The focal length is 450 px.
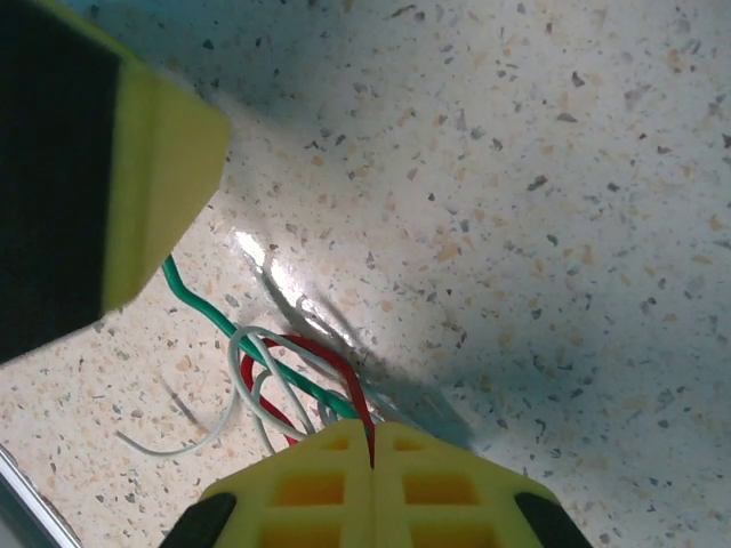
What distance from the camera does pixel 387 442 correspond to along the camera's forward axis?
80mm

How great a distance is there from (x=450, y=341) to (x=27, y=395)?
0.463 ft

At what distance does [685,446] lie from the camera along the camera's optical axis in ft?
0.32

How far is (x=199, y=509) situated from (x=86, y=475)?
0.384 ft

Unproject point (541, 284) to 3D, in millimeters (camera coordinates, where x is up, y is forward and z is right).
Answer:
(-1, 100, 39)

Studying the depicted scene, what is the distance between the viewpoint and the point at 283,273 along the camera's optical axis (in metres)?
0.12

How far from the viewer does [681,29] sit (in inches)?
3.36

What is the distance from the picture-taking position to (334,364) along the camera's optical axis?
0.11 meters

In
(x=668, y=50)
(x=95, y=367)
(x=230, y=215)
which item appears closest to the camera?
(x=668, y=50)

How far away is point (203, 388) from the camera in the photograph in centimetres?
12.9

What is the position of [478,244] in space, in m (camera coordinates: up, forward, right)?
(0.008, 0.102, 0.025)

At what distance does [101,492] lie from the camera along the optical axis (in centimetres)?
14.7

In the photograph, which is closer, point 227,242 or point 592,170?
point 592,170

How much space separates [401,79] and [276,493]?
0.09m

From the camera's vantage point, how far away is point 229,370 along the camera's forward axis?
12.5cm

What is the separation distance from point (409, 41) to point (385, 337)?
6.9 cm
